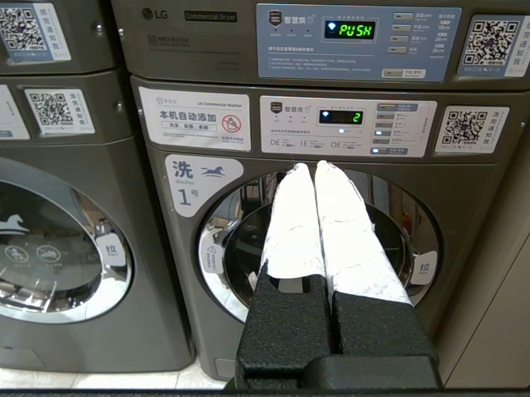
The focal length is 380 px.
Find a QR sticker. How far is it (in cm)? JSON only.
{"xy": [472, 127], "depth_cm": 62.0}
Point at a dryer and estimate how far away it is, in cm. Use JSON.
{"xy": [43, 269], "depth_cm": 92.8}
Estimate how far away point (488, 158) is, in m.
0.662
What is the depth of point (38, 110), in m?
0.663
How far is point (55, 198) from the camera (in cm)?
78.9
